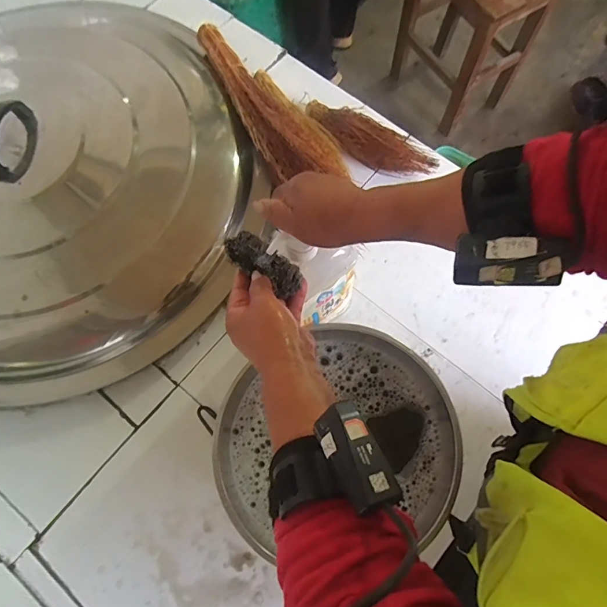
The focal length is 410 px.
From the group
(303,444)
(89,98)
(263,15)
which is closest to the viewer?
(303,444)

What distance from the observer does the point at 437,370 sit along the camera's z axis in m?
0.63

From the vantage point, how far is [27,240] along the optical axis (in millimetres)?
611

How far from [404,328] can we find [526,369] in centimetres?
19.3

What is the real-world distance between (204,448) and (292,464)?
0.37 meters

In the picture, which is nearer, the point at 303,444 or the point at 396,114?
the point at 303,444

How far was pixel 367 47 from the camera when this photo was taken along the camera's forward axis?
165.3 cm

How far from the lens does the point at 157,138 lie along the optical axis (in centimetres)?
73.6

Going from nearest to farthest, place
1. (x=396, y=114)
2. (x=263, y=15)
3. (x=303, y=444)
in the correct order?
(x=303, y=444)
(x=263, y=15)
(x=396, y=114)

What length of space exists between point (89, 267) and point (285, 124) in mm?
366

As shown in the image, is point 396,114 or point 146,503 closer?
point 146,503

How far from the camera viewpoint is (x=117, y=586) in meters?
0.55

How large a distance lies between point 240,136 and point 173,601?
2.301 feet

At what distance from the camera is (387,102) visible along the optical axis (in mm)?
1672

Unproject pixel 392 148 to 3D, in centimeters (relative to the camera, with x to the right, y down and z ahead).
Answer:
(14.9, -25.3, 69.4)

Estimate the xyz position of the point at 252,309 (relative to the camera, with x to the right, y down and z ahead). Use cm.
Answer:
(-4.5, 0.7, 37.4)

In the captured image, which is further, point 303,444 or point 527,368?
point 527,368

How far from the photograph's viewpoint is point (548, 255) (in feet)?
0.87

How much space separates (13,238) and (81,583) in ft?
1.62

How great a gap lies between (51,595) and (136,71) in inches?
31.73

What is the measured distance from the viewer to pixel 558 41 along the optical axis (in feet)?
5.33

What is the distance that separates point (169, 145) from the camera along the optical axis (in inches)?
29.75

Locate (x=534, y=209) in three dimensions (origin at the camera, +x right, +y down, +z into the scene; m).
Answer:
(0.159, -0.064, 0.282)
